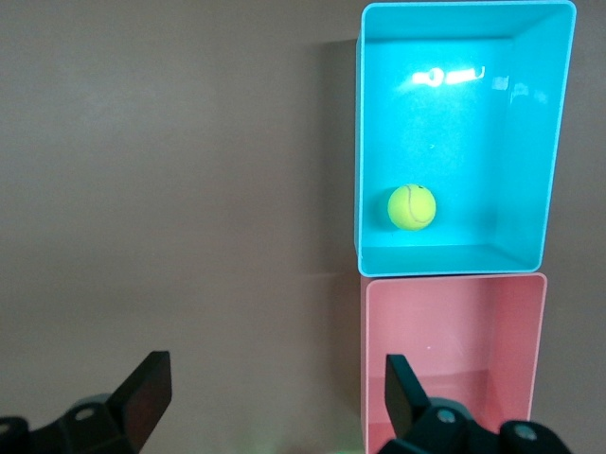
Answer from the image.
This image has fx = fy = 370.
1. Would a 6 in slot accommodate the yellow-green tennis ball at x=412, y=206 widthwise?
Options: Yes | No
Yes
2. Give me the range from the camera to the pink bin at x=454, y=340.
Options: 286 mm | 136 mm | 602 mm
602 mm
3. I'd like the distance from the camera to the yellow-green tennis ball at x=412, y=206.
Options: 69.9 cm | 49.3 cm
49.3 cm
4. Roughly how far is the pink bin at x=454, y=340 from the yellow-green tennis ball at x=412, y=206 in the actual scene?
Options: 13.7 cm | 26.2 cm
26.2 cm
